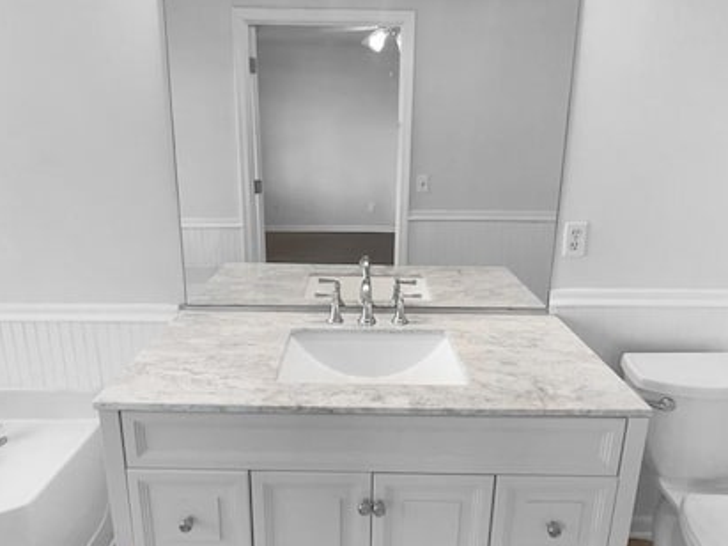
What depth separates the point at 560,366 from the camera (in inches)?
49.5

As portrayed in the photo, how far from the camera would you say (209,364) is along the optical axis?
1237mm

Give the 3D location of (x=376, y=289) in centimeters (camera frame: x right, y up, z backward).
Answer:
(4, -5, -160)

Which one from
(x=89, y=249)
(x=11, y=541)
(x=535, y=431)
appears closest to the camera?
(x=535, y=431)

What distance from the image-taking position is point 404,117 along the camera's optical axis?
149 centimetres

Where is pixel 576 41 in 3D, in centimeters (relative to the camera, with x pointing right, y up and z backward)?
(58, 63, -146)

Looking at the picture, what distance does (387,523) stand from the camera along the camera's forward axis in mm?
1159

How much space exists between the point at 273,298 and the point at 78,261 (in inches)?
24.3

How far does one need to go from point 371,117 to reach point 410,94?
0.42 feet

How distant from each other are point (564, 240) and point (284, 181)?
854 millimetres

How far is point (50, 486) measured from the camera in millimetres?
1457

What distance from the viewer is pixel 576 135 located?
1.54 meters

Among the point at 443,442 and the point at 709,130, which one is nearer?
the point at 443,442

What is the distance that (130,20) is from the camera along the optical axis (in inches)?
57.0

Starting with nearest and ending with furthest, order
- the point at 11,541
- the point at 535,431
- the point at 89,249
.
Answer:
the point at 535,431 < the point at 11,541 < the point at 89,249

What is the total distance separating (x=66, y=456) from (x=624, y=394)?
1.53 meters

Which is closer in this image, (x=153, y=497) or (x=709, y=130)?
(x=153, y=497)

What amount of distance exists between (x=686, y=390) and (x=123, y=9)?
1.84m

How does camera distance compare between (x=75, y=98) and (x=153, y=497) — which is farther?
(x=75, y=98)

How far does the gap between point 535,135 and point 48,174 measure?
142cm

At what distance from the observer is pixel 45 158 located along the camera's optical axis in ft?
5.05

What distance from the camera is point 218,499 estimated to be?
1.14 metres

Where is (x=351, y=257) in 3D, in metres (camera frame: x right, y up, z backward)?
(-0.04, 0.04, -1.59)
